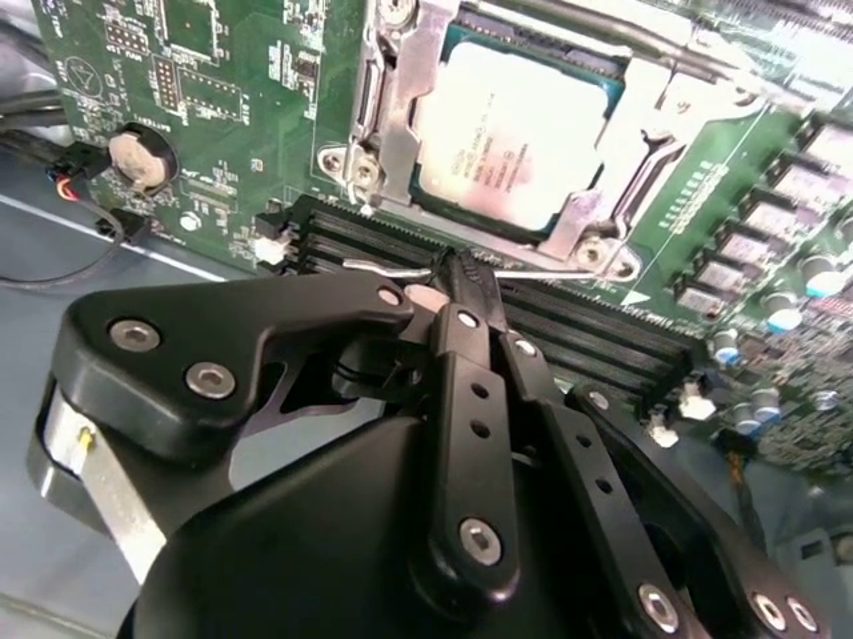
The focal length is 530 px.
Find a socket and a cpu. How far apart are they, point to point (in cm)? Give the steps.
Socket: pixel (401, 80), depth ≈ 13.2 cm
Cpu: pixel (513, 133), depth ≈ 13.3 cm
Difference in the image plane ≈ 3.1 cm
Depth difference = 13.3 - 13.2 = 0.1 cm
Straight-line distance = √(difference in the image plane² + depth difference²) = √(3.1² + 0.1²) = 3.1 cm
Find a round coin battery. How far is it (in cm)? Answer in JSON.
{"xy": [140, 159], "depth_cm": 17.5}
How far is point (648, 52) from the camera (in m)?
0.12
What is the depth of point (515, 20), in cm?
11.8
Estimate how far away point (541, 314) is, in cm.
18.1
